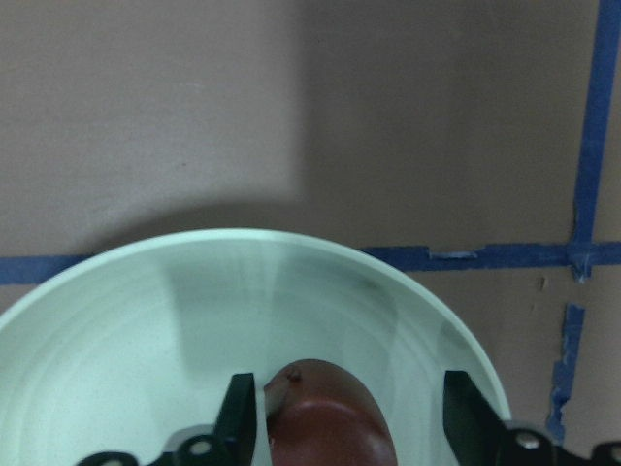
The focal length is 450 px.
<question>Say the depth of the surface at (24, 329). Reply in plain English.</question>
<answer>13.4 cm or so.</answer>
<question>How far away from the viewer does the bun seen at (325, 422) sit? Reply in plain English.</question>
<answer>The depth is 13.7 cm.</answer>
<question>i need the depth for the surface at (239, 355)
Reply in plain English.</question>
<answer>16.4 cm.</answer>
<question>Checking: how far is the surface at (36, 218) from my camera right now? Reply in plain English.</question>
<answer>Roughly 14.9 cm.</answer>
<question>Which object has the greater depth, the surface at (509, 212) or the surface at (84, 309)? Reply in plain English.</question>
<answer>It's the surface at (509, 212).</answer>
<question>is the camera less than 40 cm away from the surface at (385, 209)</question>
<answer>Yep</answer>
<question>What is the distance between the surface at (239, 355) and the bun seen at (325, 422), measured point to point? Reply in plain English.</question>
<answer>I'd say 4.3 cm.</answer>
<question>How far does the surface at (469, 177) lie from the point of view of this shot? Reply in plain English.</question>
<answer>About 16.4 cm.</answer>
